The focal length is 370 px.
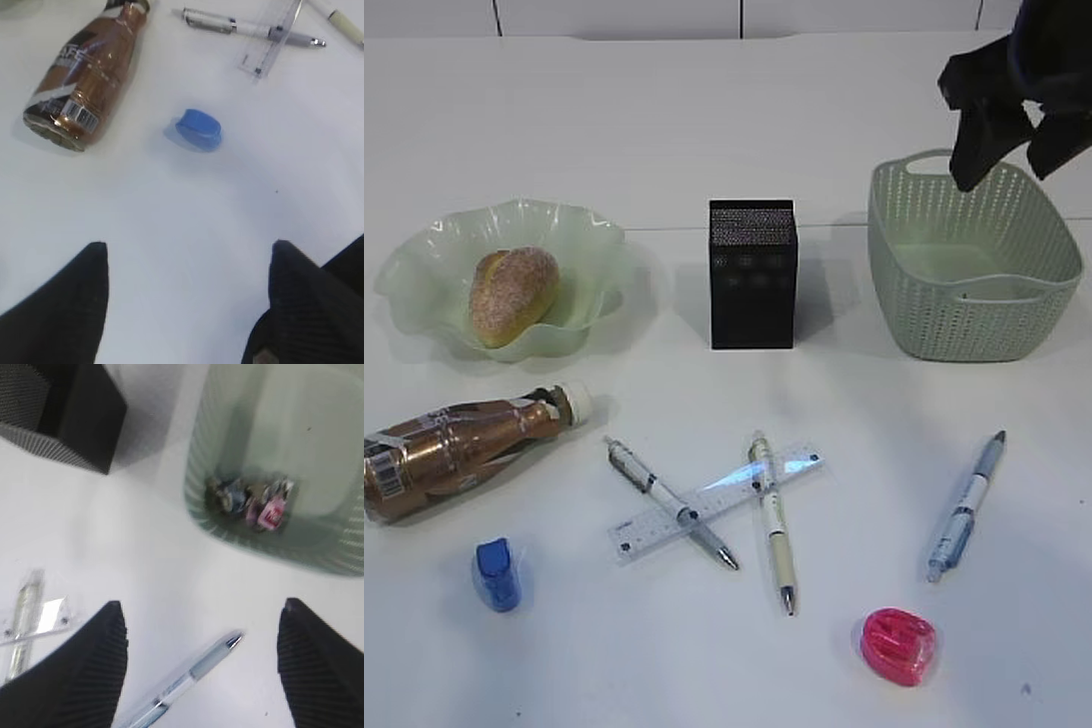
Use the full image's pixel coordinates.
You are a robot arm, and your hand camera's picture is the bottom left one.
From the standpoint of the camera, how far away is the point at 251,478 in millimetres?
325

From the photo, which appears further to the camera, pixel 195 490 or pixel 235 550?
pixel 235 550

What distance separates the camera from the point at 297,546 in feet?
1.046

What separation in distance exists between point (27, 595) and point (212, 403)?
0.224 meters

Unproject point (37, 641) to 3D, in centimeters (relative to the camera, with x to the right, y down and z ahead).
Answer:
(-12.6, 8.4, 34.0)

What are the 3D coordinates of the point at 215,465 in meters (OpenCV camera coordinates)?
(0.030, -0.071, 0.325)

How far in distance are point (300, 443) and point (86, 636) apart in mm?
285

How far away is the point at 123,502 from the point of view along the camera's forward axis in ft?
1.108

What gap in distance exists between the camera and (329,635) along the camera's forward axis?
9.2cm

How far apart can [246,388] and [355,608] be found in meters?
0.216

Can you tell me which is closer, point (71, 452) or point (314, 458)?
point (71, 452)

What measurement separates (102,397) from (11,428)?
72 mm

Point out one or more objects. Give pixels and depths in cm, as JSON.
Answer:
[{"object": "basket", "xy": [301, 462], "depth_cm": 32.2}, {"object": "blue-grey pen", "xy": [188, 675], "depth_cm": 31.9}, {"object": "pen holder", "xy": [45, 410], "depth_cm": 34.2}]

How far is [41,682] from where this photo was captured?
0.253ft

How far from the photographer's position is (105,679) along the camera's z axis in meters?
0.098

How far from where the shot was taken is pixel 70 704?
2.93 inches

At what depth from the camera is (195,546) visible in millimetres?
330
